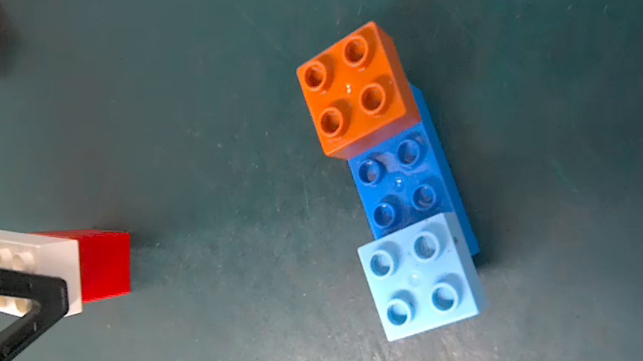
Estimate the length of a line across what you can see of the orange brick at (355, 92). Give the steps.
True size ~ 3.3 cm
Endpoints: (312, 116), (402, 68)
Size in the image = sqrt((402 - 312)**2 + (116 - 68)**2) = 102 px
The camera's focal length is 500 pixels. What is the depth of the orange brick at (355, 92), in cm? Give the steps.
Depth = focal length * true size / size in the image = 500 * 3.3 / 102 = 16.2 cm
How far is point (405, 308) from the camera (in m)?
0.167
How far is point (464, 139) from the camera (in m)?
0.194
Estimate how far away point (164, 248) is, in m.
0.266
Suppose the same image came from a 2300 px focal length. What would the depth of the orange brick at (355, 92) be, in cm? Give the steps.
Depth = focal length * true size / size in the image = 2300 * 3.3 / 102 = 74.4 cm
